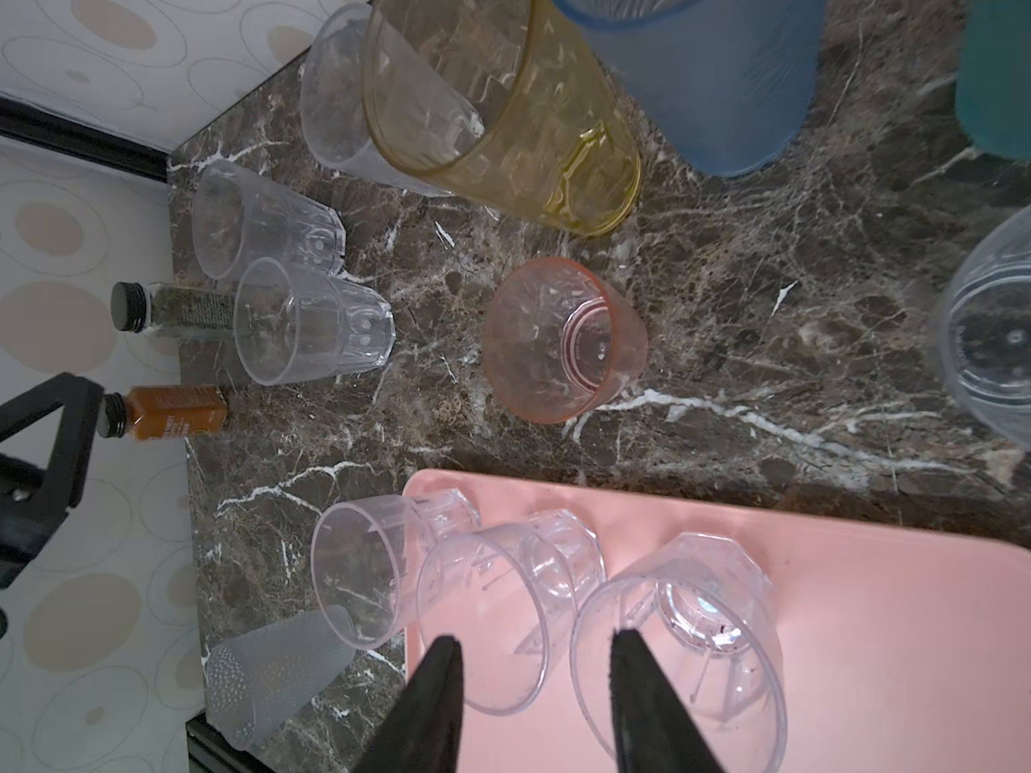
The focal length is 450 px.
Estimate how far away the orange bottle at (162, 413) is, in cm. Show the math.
Physical size ~ 5.2 cm
Endpoints: (161, 386), (163, 437)
Size in the image = sqrt((163 - 161)**2 + (437 - 386)**2) = 51 px
Depth = focal length * physical size / size in the image = 450 * 5.2 / 51 = 45.9 cm
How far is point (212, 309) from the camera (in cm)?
46.1
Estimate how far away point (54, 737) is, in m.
0.530
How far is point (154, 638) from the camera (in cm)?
61.3
